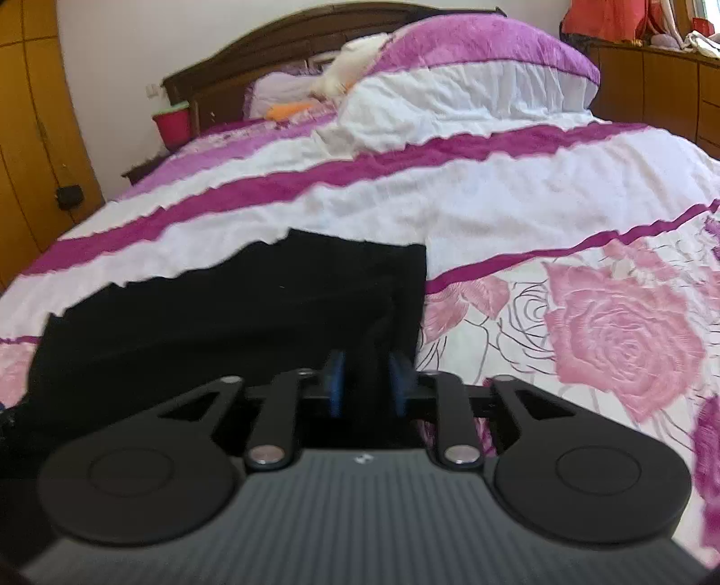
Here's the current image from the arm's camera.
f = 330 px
Operator: Depth of the spot at pixel <489, 281> from the viewer?
(A) 21.3 cm
(B) 7.2 cm
(C) 12.4 cm
(D) 4.2 cm
Robot: (A) 21.3 cm
Operator: Depth of the spot at pixel <426, 361> from the viewer?
(A) 8.4 cm
(B) 80.2 cm
(C) 17.8 cm
(D) 37.8 cm
Robot: (C) 17.8 cm
Operator: Depth of the spot at pixel <595, 346> from the viewer?
(A) 15.3 cm
(B) 4.2 cm
(C) 8.0 cm
Robot: (A) 15.3 cm
Operator: Depth of the spot at pixel <403, 183> from the viewer?
(A) 35.7 cm
(B) 24.6 cm
(C) 16.9 cm
(D) 11.6 cm
Robot: (A) 35.7 cm
Operator: Depth of the spot at pixel <261, 49> from the viewer?
(A) 274.5 cm
(B) 159.8 cm
Robot: (B) 159.8 cm
Operator: Depth of the spot at pixel <437, 209> from the viewer?
(A) 46.4 cm
(B) 29.4 cm
Robot: (B) 29.4 cm
